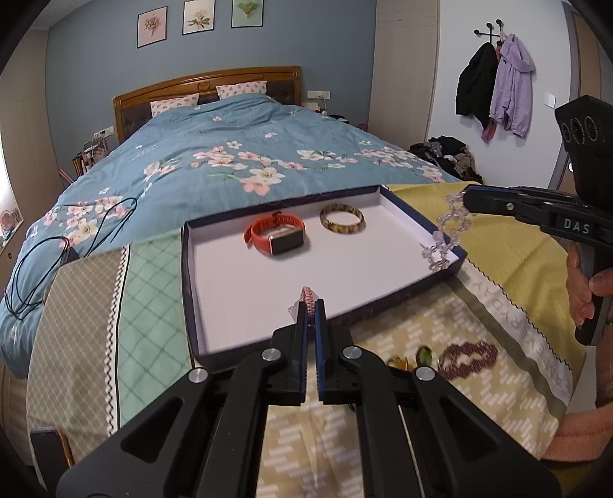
Farther one, the spot at pixel (449, 141) or the spot at pixel (411, 267)? Answer: My answer is the spot at pixel (449, 141).
For this image, determine the depth of the spot at pixel (236, 176). [centimeters] Answer: Somewhere near 55.3 centimeters.
The spot at pixel (451, 101) vs the spot at pixel (291, 131), which is nearer the lens? Answer: The spot at pixel (291, 131) is nearer the lens.
Depth comparison between the spot at pixel (176, 332) and the spot at pixel (235, 107): which is farther? Answer: The farther one is the spot at pixel (235, 107).
Roughly how far is the spot at pixel (411, 267) from the spot at pixel (449, 141) in the actual scene in centimeters? Answer: Close to 170.7 centimeters.
